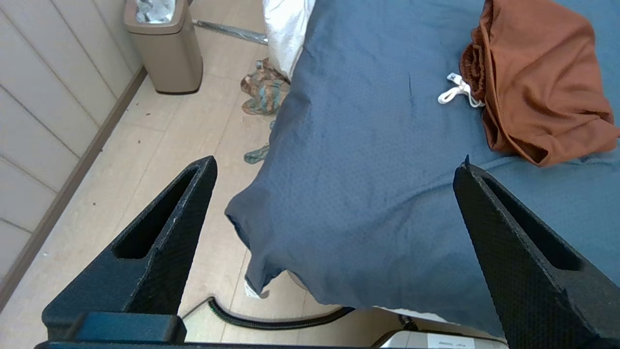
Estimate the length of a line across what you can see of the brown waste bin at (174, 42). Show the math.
True size ~ 18.5 cm
Edges: (137, 52), (196, 37)
Size in pixels = sqrt((196 - 137)**2 + (52 - 37)**2) = 61 px
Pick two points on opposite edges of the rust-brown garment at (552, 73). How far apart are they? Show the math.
True size ~ 19.4 cm
Edges: (471, 95), (597, 62)
Size in pixels = sqrt((597 - 471)**2 + (95 - 62)**2) = 130 px
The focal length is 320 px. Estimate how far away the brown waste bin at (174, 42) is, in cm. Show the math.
Depth = focal length * true size / size in pixels = 320 * 18.5 / 61 = 97.0 cm
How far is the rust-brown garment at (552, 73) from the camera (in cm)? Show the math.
Depth = focal length * true size / size in pixels = 320 * 19.4 / 130 = 47.8 cm
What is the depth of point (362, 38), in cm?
51.1
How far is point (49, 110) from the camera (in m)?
0.669
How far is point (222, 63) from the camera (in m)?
1.218
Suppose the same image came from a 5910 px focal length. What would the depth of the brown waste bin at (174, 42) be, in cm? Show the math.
Depth = focal length * true size / size in pixels = 5910 * 18.5 / 61 = 1792.4 cm
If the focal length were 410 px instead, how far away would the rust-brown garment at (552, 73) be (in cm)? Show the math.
Depth = focal length * true size / size in pixels = 410 * 19.4 / 130 = 61.2 cm
